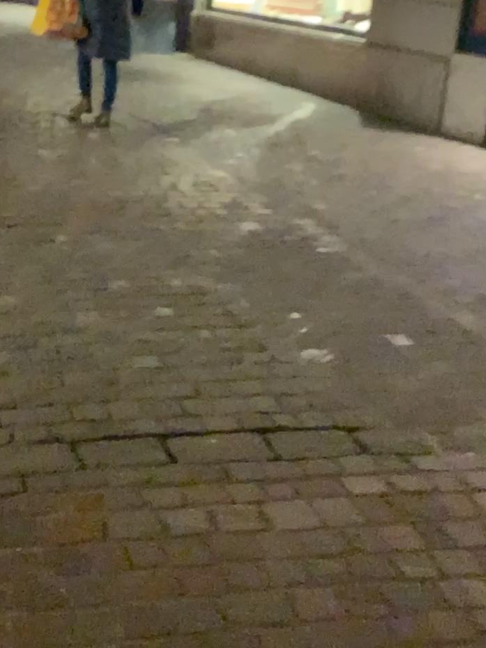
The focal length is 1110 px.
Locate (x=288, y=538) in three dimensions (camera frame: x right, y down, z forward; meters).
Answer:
(0.10, 0.48, 2.57)

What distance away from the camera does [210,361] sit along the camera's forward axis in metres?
3.54

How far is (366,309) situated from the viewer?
4.16m

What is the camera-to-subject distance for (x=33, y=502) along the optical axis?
2602 mm

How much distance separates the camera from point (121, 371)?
11.1ft

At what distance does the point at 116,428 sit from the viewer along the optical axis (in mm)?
3019

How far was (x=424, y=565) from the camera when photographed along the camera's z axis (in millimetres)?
2532

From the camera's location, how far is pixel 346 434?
3.14 metres

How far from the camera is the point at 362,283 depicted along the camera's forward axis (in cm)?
445

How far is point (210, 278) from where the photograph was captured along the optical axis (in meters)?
4.29
